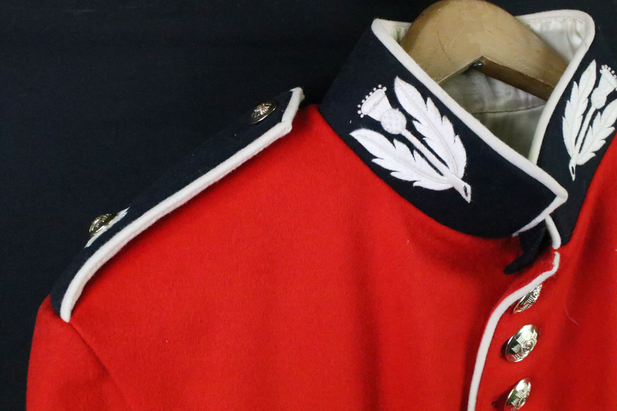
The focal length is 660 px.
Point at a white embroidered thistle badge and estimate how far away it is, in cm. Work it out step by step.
Position in the image: (402, 153)
Endpoints: (367, 95), (470, 195)
Size in the image = sqrt((470 - 367)^2 + (195 - 95)^2) = 144 px
Real size: about 6.4 cm
Distance from the camera = focal length * real size / size in the image = 660 * 6.4 / 144 = 29.3 cm
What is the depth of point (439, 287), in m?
0.32
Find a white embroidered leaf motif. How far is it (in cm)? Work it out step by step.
Position in the image: (432, 127)
Endpoints: (396, 77), (463, 173)
Size in the image = sqrt((463 - 396)^2 + (173 - 77)^2) = 117 px
Real size: about 5.1 cm
Distance from the camera = focal length * real size / size in the image = 660 * 5.1 / 117 = 28.8 cm
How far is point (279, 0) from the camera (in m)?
0.39
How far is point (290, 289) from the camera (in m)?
0.31
